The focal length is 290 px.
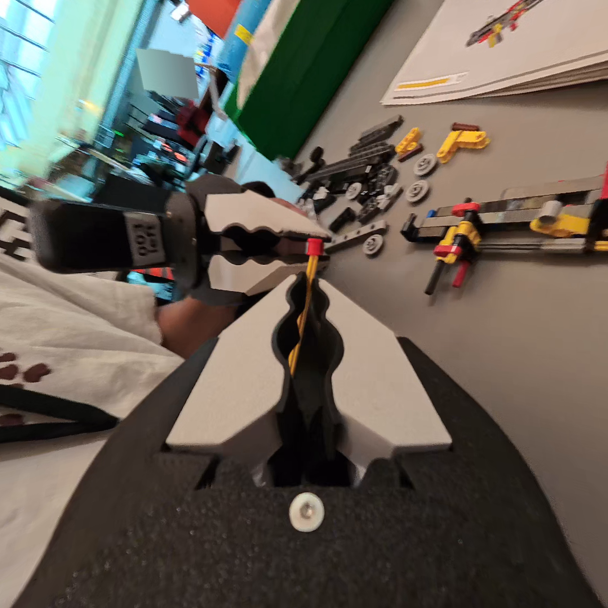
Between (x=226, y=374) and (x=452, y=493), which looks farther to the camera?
(x=226, y=374)

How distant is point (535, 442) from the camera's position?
0.124 metres

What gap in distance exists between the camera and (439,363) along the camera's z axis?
0.170 m

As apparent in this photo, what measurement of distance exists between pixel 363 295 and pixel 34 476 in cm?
24.5

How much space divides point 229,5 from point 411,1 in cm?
103.5

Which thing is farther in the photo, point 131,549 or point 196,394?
point 196,394

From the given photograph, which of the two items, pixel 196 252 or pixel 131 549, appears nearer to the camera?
pixel 131 549

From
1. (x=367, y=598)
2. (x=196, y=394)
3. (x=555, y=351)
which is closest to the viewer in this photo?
(x=367, y=598)

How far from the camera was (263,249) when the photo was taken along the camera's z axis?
22.0 centimetres

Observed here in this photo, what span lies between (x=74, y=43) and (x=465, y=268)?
22.085 feet

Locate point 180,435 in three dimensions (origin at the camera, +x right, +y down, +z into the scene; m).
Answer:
(-0.028, 0.030, 0.066)

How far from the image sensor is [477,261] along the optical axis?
0.176m

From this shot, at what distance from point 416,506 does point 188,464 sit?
0.045 meters

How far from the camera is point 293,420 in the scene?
21.7 centimetres

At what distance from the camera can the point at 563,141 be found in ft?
0.536

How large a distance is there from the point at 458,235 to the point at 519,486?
0.140 m

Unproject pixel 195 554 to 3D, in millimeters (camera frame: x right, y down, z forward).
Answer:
(-17, 39, 44)

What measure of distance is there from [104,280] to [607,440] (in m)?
0.488

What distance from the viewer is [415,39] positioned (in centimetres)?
32.4

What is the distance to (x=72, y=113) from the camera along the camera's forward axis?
16.257 ft

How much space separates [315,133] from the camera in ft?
1.460

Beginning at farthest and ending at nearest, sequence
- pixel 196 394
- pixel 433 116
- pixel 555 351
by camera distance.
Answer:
pixel 433 116, pixel 555 351, pixel 196 394

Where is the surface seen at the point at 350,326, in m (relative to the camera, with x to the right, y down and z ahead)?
(0.016, 0.008, 0.100)
